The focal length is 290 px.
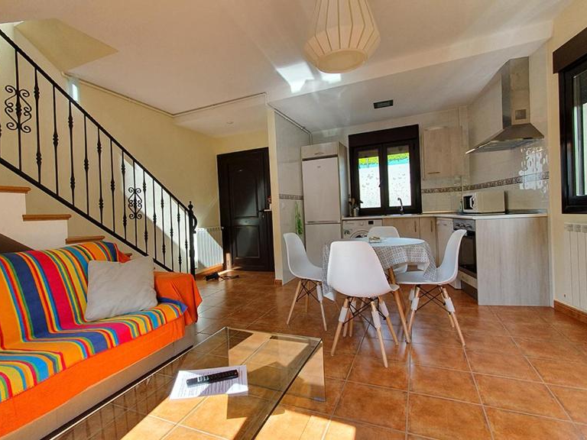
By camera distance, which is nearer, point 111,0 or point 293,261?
point 111,0

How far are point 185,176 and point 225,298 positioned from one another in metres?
2.30

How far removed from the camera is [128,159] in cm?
365

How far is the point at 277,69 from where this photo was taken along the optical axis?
10.5 ft

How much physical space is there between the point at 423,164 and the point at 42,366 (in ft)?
16.0

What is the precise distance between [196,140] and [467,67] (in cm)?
402

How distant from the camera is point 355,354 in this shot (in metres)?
2.09

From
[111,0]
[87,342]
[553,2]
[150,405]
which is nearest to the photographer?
[150,405]

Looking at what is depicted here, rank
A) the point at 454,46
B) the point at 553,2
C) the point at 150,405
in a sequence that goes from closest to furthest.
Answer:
the point at 150,405
the point at 553,2
the point at 454,46

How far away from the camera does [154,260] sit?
2509 millimetres

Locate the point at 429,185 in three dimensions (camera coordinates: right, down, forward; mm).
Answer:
(2099, -545, 4759)

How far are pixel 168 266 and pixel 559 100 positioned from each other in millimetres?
4856

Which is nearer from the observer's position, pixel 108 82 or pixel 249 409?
pixel 249 409

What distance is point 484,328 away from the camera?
2551mm

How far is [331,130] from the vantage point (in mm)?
5269

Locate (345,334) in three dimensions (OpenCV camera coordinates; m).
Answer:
(0.40, 0.93, 2.42)

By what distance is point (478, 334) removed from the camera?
2416 mm

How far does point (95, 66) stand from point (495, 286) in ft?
15.3

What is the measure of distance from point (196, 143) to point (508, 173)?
4.56 m

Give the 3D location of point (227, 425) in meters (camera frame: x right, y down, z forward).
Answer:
(-0.25, 0.76, 1.06)

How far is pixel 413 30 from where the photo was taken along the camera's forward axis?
8.76ft

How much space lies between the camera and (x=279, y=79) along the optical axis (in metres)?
3.46
